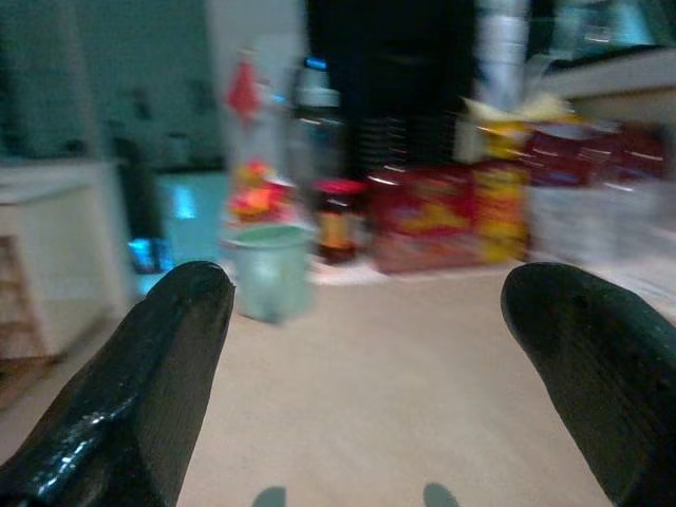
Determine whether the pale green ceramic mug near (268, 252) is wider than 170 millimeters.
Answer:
No.
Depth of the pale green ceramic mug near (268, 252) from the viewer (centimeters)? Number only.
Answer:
40.0
